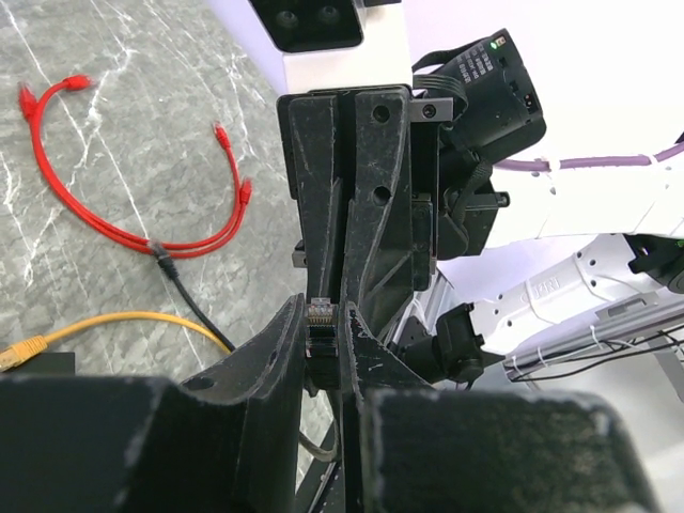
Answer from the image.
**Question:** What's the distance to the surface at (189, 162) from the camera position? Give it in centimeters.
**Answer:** Roughly 51.7 centimeters from the viewpoint.

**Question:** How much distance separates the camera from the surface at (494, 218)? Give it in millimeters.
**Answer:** I'd say 305 millimeters.

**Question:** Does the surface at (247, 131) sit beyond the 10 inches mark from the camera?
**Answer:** yes

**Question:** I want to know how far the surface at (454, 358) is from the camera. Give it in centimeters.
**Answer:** I'd estimate 53.3 centimeters.

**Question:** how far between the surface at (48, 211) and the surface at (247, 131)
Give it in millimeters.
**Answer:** approx 326 millimeters

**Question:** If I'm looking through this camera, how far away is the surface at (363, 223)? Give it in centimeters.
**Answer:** The camera is 17.2 centimeters from the surface at (363, 223).

